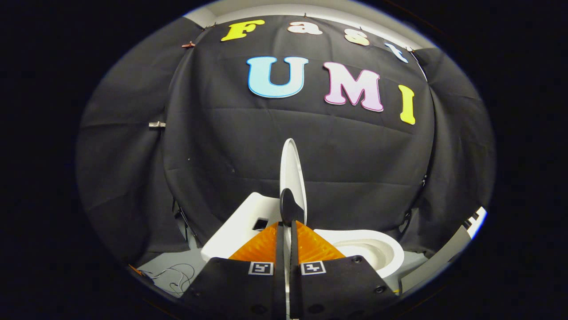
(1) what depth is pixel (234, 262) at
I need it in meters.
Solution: 0.062
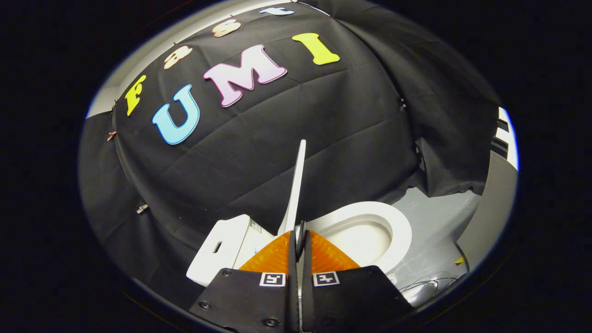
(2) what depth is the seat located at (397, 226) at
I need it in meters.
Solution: 0.357
